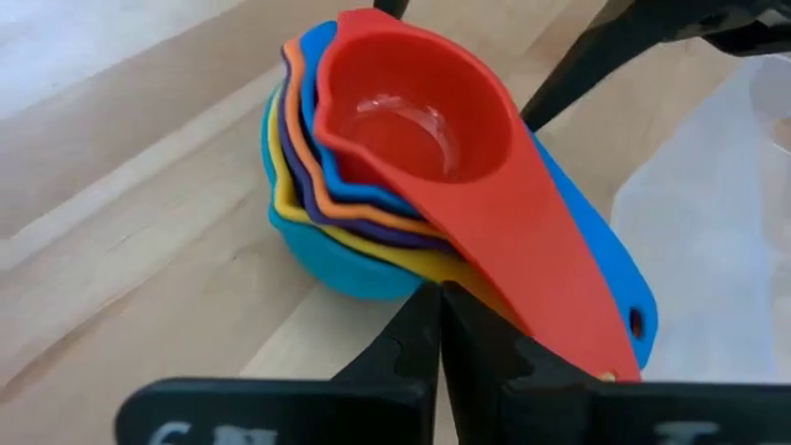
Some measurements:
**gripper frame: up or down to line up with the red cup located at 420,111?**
up

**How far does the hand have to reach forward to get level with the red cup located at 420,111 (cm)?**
5 centimeters

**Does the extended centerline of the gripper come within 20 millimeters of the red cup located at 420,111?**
no

